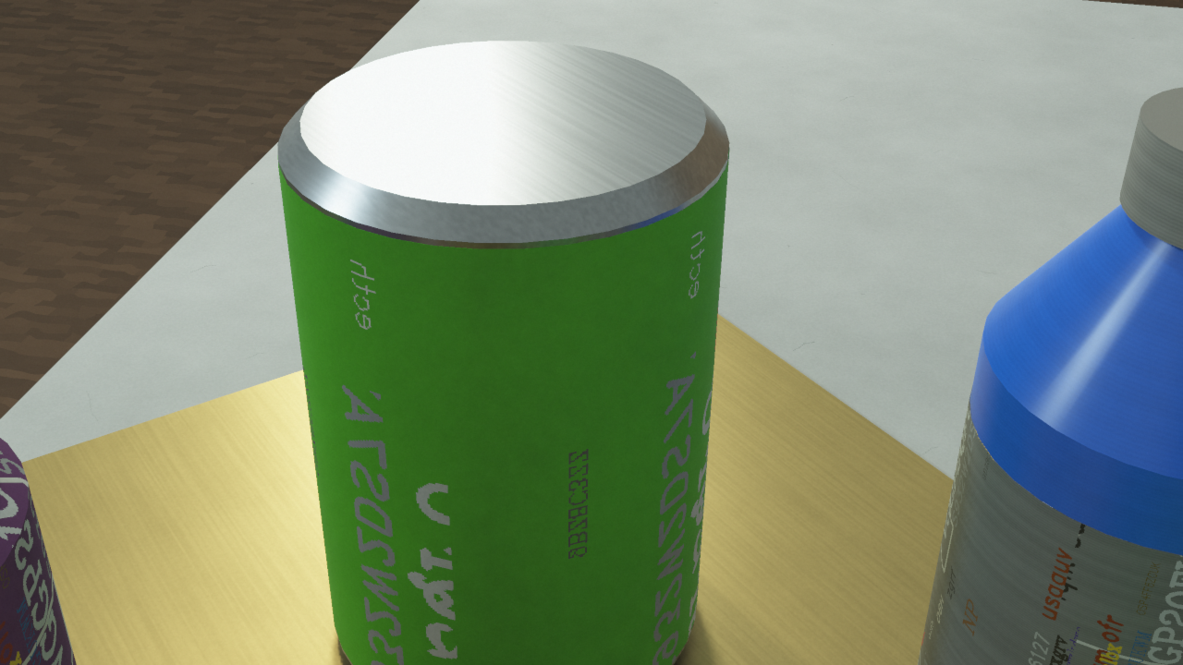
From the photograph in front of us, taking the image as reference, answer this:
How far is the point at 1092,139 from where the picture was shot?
49.0 cm

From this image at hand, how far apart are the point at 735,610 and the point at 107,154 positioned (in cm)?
207.8

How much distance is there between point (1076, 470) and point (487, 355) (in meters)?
0.086

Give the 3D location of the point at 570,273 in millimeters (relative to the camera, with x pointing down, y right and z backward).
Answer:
(-9, -3, -201)

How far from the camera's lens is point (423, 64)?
24.3 cm

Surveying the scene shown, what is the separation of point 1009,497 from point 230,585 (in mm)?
164

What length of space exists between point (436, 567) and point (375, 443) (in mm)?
25

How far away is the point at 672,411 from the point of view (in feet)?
0.747

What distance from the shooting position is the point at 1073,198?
451 millimetres

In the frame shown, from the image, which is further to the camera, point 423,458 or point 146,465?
point 146,465

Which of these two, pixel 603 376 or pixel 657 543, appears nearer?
pixel 603 376

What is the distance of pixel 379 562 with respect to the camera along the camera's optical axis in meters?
0.238

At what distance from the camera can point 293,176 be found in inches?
8.33

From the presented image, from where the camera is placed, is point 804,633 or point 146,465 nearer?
point 804,633

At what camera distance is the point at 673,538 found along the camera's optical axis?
245mm

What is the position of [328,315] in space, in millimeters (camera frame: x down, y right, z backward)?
(-3, -41, -216)

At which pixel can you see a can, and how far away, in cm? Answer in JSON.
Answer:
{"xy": [508, 350], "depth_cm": 20.6}

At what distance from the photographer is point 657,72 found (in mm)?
241
